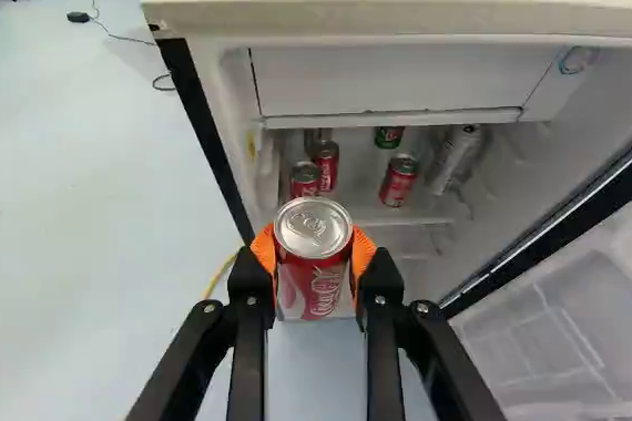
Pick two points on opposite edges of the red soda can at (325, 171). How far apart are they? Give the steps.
True size ≈ 10.3 cm
Edges: (325, 141), (325, 191)
Size in pixels = 191 - 141 = 50 px
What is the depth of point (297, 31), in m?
0.174
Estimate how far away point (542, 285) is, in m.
0.332
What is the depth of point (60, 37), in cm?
205.5
